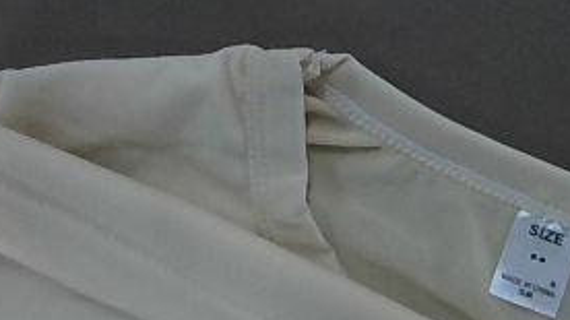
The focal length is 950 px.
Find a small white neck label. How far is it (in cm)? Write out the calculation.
Location: (542, 248)
Endpoints: (520, 306), (552, 221)
Size in pixels = √((552 - 520)² + (306 - 221)²) = 91 px
True size ≈ 2.7 cm
Depth = focal length · true size / size in pixels = 950 · 2.7 / 91 = 28.2 cm
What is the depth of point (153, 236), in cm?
28.7
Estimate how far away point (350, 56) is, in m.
0.287
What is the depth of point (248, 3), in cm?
29.2
